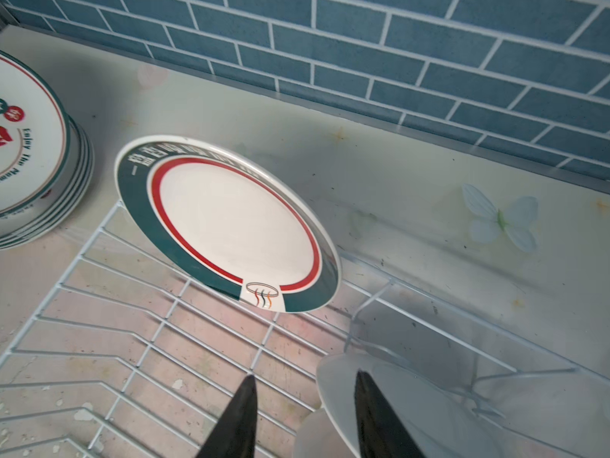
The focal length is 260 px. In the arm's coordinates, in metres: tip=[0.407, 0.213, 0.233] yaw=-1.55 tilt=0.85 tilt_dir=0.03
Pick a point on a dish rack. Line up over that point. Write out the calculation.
Dish rack: at (117, 374)
Where the gripper would land: (302, 362)
Offset right in the picture: about -0.211 m
Offset up in the picture: about -0.010 m
Picture right, in the arm's axes = (cos(yaw), sin(yaw)) = (cos(-1.55), sin(-1.55)) = (0.021, -1.000)
Picture up, in the arm's axes = (-sin(yaw), cos(yaw)) = (1.000, 0.021)
Move = offset right * picture right + offset up * picture up = -0.211 * (0.021, -1.000) + (-0.010) * (1.000, 0.021) = (-0.014, 0.211) m
New position = tip + move = (0.407, 0.213) + (-0.014, 0.211) = (0.393, 0.424) m
Length of the move = sqrt((-0.014)^2 + 0.211^2) = 0.211 m
Lined up already (within 0.02 m)? 0.211 >= 0.02, so no
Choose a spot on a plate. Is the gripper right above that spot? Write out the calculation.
Plate: at (214, 210)
Where the gripper would land: (302, 362)
Offset right in the picture: about -0.074 m
Offset up in the picture: about 0.116 m
Picture right, in the arm's axes = (cos(yaw), sin(yaw)) = (cos(-1.55), sin(-1.55)) = (0.021, -1.000)
Picture up, in the arm's axes = (-sin(yaw), cos(yaw)) = (1.000, 0.021)
Move = offset right * picture right + offset up * picture up = -0.074 * (0.021, -1.000) + 0.116 * (1.000, 0.021) = (0.114, 0.076) m
New position = tip + move = (0.407, 0.213) + (0.114, 0.076) = (0.521, 0.289) m
Length of the move = sqrt(0.114^2 + 0.076^2) = 0.137 m
Lined up (within 0.02 m)? 0.137 >= 0.02, so no
